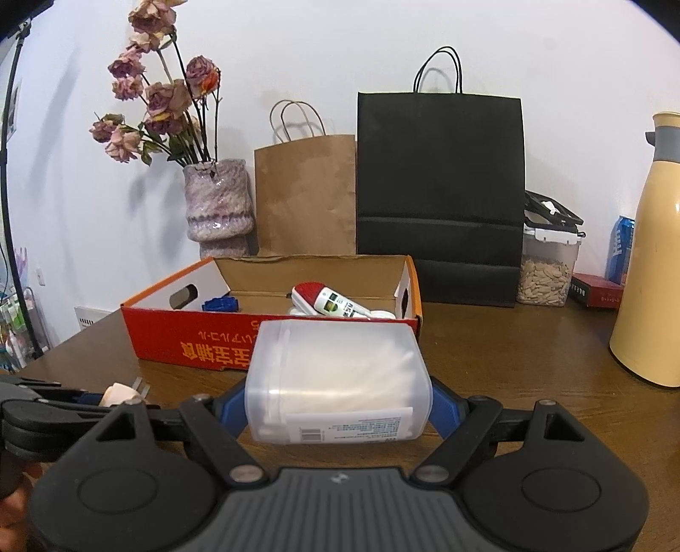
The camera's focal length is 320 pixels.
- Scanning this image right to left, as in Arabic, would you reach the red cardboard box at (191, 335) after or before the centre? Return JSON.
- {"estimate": "after"}
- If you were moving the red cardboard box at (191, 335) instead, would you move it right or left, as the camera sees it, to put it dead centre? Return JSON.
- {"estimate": "right"}
